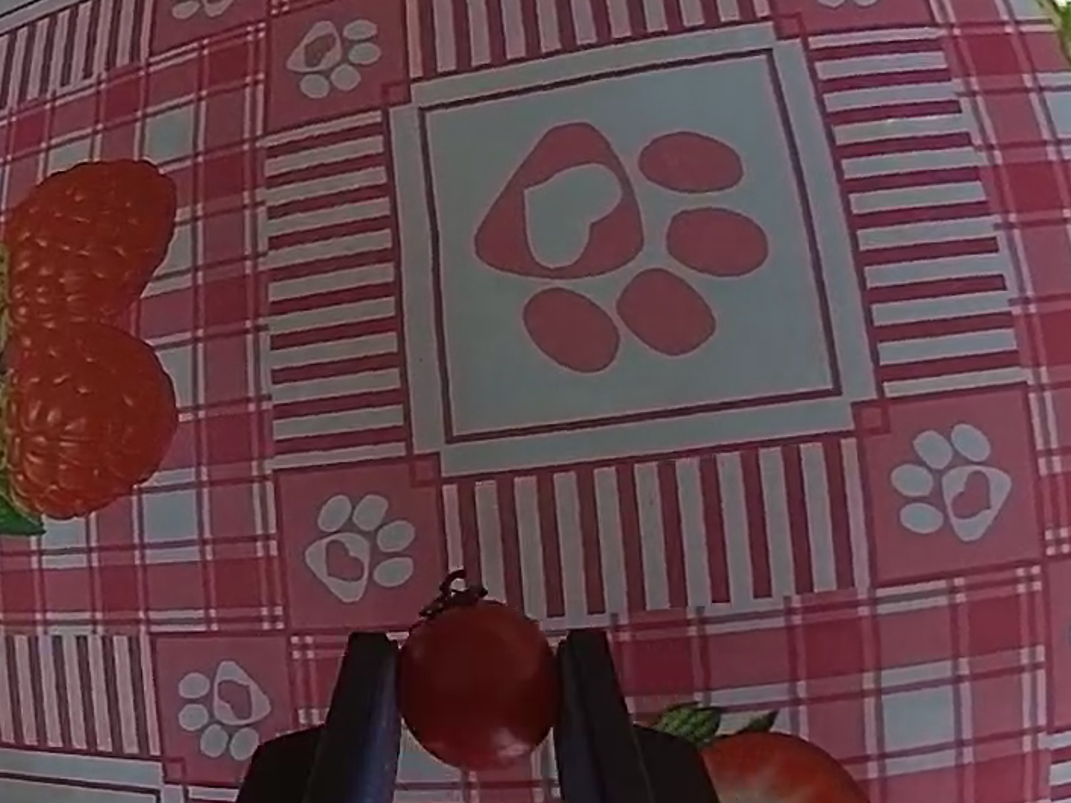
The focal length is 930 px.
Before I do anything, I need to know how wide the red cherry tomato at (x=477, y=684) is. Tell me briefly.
Maybe 2.2 centimeters.
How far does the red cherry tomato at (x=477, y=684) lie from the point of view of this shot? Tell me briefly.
About 11.2 centimeters from the camera.
